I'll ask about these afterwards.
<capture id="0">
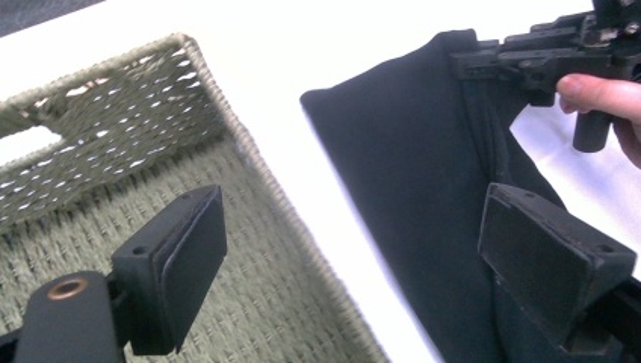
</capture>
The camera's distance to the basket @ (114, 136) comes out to 204 mm.
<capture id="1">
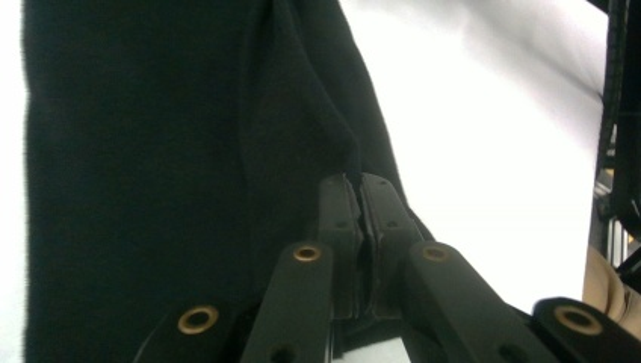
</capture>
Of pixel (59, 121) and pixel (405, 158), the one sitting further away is pixel (405, 158).
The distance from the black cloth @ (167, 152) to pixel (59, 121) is 43 mm.
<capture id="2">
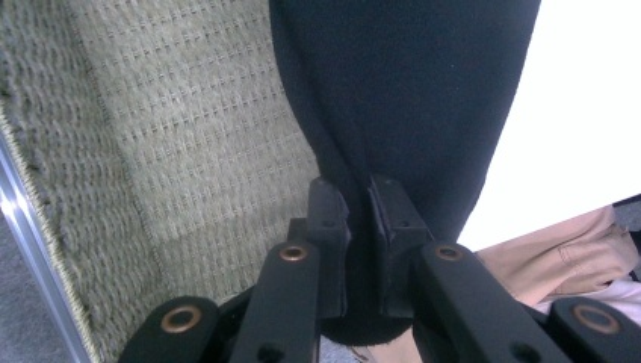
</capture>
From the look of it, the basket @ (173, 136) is 329 mm from the camera.
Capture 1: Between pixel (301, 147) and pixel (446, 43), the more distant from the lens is pixel (446, 43).
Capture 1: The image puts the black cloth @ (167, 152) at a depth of 154 mm.
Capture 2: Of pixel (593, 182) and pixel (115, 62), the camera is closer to pixel (115, 62).
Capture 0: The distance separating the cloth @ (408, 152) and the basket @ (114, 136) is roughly 226 mm.
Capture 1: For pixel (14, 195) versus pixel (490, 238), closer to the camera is pixel (14, 195).
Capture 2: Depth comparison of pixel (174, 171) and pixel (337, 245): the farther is pixel (174, 171).
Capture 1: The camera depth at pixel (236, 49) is 185 mm.
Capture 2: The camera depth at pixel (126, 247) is 291 mm.
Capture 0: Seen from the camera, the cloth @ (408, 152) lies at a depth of 293 mm.
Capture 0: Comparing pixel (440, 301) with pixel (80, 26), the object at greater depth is pixel (80, 26).
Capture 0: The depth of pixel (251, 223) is 257 mm.
